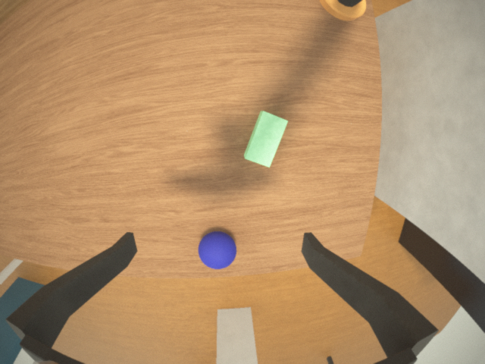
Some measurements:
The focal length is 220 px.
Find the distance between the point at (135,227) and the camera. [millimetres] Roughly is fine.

372 mm

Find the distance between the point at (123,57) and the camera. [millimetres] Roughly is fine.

272 mm

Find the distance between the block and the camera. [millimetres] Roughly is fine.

309 mm

